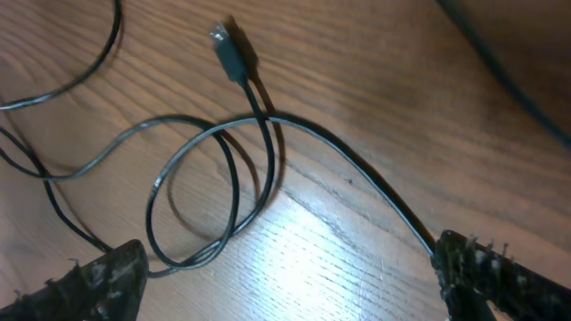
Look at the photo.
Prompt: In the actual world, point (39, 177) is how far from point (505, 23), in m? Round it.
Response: ~0.41 m

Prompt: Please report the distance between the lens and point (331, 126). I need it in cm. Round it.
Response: ~17 cm

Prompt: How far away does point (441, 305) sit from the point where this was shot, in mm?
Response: ~160 mm

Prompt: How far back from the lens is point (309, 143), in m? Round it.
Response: ~0.18 m

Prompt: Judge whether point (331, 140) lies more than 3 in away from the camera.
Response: yes

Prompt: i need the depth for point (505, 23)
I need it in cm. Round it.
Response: ~14 cm

